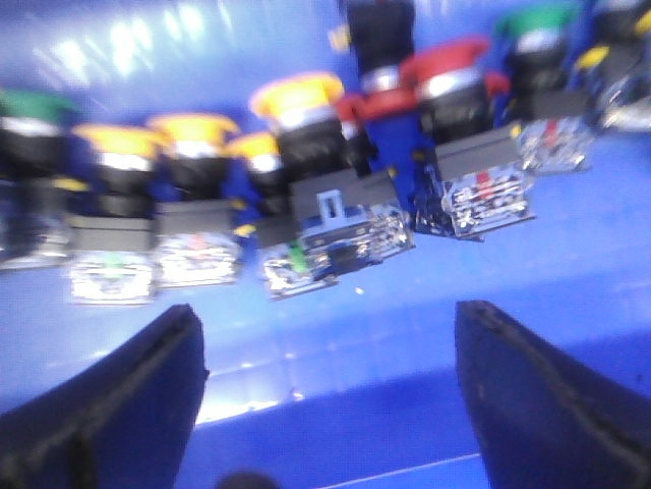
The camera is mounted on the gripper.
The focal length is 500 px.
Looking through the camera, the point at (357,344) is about 24.8 cm away.
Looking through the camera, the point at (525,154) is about 21.2 cm away.
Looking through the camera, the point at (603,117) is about 21.5 cm away.
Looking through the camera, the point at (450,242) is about 24.1 cm away.
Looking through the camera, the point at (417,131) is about 24.1 cm away.
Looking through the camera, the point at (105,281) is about 20.7 cm away.
